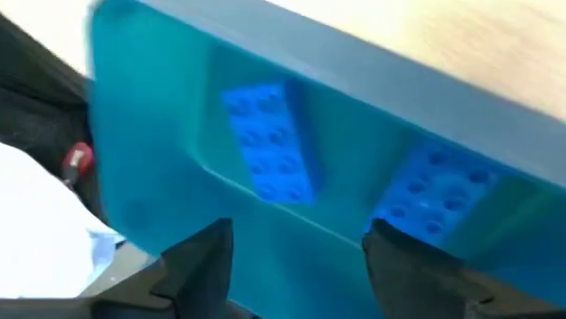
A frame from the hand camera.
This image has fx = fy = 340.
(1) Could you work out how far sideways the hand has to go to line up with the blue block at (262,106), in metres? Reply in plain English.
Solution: From here, 0.013 m left.
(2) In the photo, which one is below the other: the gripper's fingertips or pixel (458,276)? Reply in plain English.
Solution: Pixel (458,276) appears below the gripper's fingertips in the photo.
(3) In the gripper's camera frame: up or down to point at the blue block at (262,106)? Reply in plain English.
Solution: Shift up, then it points at the blue block at (262,106).
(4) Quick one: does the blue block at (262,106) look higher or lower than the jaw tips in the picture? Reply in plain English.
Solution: In the picture, the blue block at (262,106) appears higher than the jaw tips.
